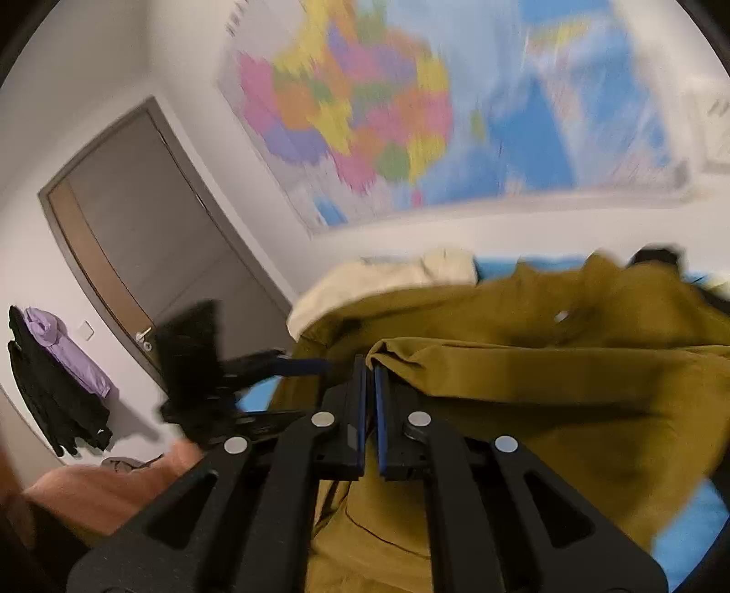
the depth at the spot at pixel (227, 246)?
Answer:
It's roughly 140.9 cm from the lens.
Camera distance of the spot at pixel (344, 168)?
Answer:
52.6 cm or so.
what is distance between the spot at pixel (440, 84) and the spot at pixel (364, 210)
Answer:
Just about 35.2 cm.
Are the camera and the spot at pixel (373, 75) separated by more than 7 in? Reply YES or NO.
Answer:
YES
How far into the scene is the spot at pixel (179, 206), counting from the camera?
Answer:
I'd say 122.2 cm.
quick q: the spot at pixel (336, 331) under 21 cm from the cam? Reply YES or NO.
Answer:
NO
